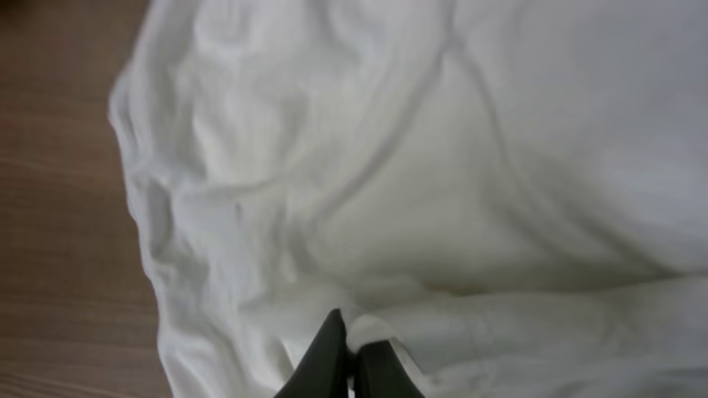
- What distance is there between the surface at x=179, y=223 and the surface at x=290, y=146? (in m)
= 0.079
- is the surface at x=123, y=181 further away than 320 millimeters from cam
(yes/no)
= No
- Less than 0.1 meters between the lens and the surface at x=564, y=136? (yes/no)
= No
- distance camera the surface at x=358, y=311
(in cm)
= 20.9
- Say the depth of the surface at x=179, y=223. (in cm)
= 20.9
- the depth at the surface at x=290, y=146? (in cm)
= 20.6
